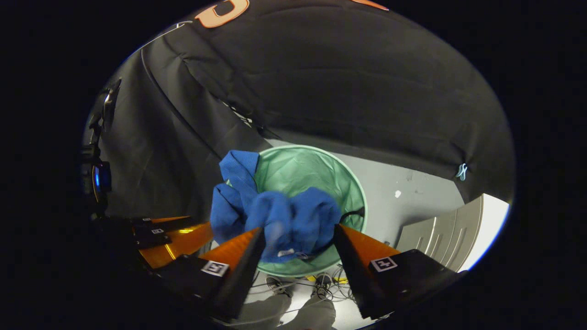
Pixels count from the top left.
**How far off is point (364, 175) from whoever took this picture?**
The depth is 812 millimeters.

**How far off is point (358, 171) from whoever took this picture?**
The depth is 838 millimeters.

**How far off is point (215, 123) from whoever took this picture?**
The depth is 788 millimeters.

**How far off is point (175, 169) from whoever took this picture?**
The depth is 691 millimeters.

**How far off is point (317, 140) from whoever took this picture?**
The depth is 915 millimeters.

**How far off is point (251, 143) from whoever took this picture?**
The depth is 1040 millimeters.

